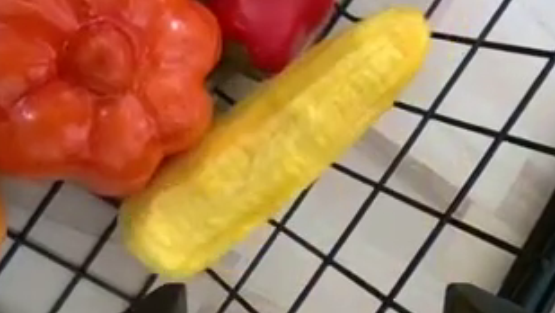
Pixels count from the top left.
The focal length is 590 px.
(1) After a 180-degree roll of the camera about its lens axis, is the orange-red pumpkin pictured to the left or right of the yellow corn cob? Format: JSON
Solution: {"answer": "right"}
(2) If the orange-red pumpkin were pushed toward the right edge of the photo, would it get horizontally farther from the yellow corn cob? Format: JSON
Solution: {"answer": "no"}
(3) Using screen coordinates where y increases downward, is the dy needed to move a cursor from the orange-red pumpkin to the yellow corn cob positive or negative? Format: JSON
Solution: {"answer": "positive"}
